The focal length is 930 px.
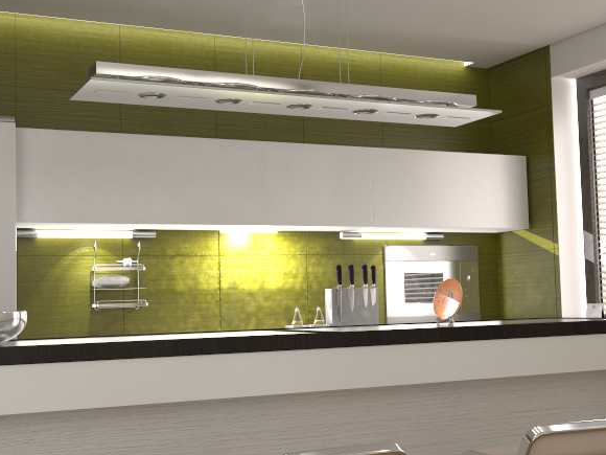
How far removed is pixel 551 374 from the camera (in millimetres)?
3815

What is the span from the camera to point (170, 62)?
16.1 feet

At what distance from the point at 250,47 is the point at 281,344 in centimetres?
248

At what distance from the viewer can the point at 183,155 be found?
4543 mm

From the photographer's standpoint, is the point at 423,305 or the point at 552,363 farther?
the point at 423,305

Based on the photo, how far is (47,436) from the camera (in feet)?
9.56

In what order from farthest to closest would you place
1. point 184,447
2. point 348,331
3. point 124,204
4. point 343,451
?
1. point 124,204
2. point 348,331
3. point 184,447
4. point 343,451

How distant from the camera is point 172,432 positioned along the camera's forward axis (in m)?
3.09

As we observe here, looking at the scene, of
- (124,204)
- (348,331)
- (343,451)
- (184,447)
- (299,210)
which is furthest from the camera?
(299,210)

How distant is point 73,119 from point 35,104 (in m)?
0.20

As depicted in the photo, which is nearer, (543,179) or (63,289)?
(63,289)

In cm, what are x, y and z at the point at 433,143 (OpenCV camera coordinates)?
(79, -50, 560)

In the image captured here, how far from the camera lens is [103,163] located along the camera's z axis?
4.37 meters

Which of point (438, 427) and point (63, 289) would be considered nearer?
point (438, 427)

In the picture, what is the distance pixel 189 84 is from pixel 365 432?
142 centimetres

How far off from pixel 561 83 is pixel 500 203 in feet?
2.54

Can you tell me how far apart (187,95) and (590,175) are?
2.82 meters

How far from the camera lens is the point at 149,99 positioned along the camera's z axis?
3368 millimetres

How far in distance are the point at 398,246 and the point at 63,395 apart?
298 centimetres

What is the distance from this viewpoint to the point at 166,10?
4516 millimetres

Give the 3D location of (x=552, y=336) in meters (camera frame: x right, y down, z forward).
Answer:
(0.96, 0.42, 3.57)

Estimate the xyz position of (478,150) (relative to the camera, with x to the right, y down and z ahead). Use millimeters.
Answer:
(1084, -479, 5746)

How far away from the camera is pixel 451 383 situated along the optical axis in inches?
142
